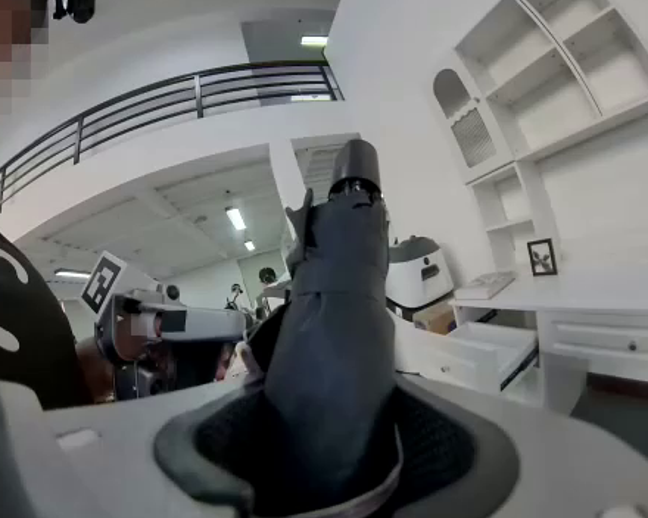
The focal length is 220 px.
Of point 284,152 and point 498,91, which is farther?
point 284,152

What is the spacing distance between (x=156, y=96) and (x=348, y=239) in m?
3.408

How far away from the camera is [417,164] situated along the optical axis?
1.708 metres

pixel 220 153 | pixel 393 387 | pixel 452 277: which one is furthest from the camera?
pixel 220 153

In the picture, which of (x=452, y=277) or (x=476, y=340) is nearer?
(x=476, y=340)

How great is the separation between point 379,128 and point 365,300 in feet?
7.984

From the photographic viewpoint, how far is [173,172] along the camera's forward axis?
1.926 metres

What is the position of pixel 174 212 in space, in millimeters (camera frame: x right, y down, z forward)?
(-2290, -717, 3035)

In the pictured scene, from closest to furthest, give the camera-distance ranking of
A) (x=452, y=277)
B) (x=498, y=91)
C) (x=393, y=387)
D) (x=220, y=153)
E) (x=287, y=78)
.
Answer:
1. (x=393, y=387)
2. (x=498, y=91)
3. (x=452, y=277)
4. (x=220, y=153)
5. (x=287, y=78)

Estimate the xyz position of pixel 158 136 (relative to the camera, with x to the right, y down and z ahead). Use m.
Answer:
(-1.669, -1.238, 1.792)

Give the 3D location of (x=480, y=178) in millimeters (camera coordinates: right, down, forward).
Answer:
(800, -418, 958)

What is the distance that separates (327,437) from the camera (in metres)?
0.072

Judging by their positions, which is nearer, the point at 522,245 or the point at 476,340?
the point at 476,340

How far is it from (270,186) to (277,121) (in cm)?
143.7

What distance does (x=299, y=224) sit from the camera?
4.58 inches

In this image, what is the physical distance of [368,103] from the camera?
2.060 metres

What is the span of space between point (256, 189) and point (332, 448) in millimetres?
3744

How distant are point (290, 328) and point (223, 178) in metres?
3.297

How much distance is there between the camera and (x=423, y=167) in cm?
165.4

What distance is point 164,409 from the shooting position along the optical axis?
62mm

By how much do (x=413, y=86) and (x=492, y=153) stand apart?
108.2cm

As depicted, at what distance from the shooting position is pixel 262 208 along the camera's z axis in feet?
13.099

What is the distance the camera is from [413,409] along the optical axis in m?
0.075
